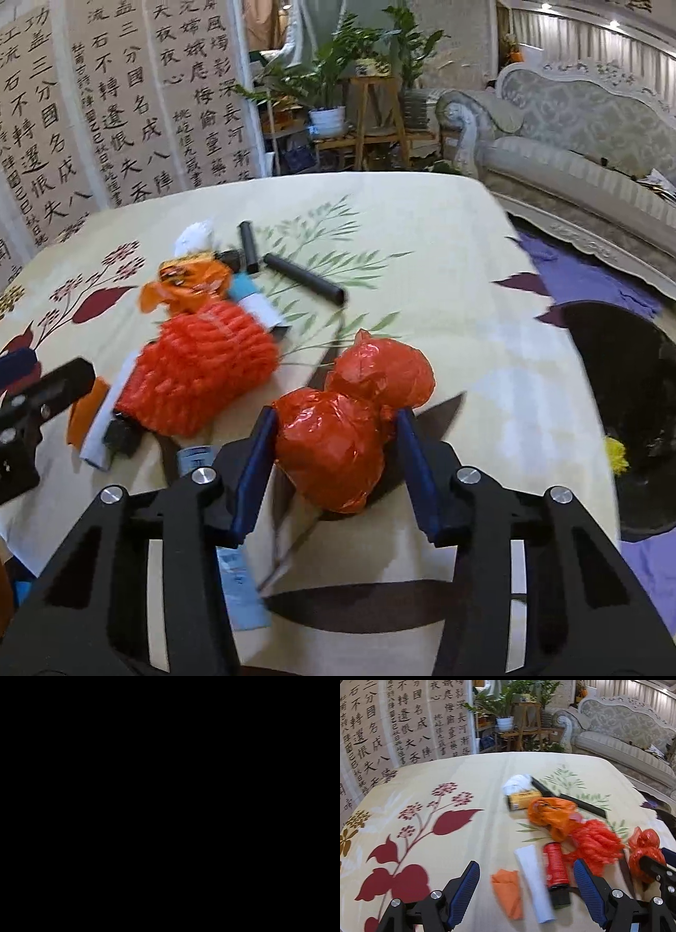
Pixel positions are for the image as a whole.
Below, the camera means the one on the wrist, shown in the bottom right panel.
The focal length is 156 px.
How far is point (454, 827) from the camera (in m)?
0.211
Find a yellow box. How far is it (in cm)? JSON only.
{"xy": [521, 801], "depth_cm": 22.7}
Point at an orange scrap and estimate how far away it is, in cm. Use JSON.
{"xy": [507, 893], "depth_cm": 13.6}
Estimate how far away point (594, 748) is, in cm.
141.6
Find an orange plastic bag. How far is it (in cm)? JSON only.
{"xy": [551, 815], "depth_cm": 16.8}
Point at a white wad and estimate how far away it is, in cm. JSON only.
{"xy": [516, 782], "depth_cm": 24.4}
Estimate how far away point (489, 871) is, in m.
0.165
